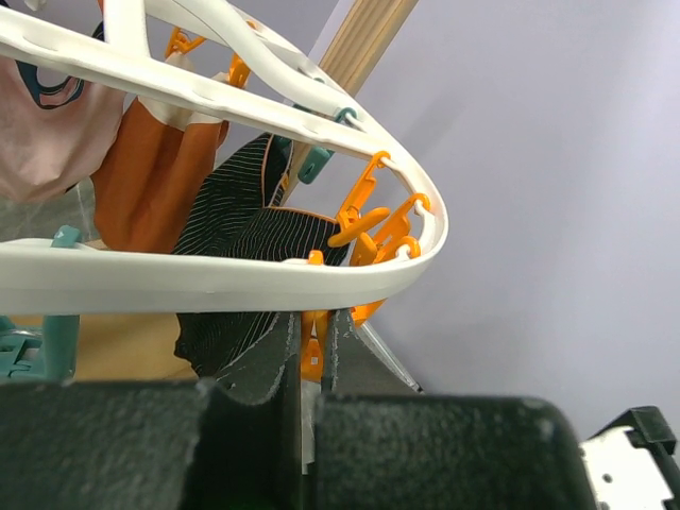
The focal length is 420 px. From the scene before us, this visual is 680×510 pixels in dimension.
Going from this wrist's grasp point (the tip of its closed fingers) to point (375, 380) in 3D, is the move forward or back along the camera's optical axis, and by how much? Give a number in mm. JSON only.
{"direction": "back", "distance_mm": 70}

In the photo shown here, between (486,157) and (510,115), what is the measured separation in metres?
0.072

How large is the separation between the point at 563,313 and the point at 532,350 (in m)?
0.088

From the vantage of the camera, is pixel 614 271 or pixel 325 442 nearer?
pixel 325 442

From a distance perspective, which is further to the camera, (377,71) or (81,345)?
(377,71)

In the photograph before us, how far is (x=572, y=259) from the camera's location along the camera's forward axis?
0.629 meters

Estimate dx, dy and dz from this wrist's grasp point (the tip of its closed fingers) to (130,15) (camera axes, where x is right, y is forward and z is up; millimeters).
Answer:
(-94, 49, 134)

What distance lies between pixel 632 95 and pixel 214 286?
0.632 m

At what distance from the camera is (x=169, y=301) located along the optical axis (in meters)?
0.099

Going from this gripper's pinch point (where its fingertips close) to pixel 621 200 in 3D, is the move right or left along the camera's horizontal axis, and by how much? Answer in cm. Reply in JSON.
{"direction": "right", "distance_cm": 39.7}

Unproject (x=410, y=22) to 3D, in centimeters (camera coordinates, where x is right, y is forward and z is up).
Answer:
(11.9, 67.9, 38.7)

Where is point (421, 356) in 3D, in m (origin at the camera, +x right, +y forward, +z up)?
(0.169, 0.850, -0.202)

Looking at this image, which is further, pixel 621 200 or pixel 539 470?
pixel 621 200

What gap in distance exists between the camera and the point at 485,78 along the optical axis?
2.089ft

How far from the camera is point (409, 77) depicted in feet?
2.317

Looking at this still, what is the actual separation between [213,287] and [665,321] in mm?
683

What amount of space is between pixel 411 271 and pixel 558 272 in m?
0.585

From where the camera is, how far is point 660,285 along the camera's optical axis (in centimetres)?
56.7

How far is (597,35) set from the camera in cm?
53.9

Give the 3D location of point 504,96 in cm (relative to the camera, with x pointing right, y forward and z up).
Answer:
(25.2, 62.7, 24.5)

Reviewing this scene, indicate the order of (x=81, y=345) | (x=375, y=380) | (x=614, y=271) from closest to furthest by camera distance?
(x=375, y=380) < (x=81, y=345) < (x=614, y=271)

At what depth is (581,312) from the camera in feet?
2.105

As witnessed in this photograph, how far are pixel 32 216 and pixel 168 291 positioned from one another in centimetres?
65.6

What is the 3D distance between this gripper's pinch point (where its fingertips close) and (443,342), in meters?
0.709

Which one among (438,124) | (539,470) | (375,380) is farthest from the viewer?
(438,124)

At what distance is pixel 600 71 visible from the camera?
0.546 meters

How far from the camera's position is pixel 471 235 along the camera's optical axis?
0.718m
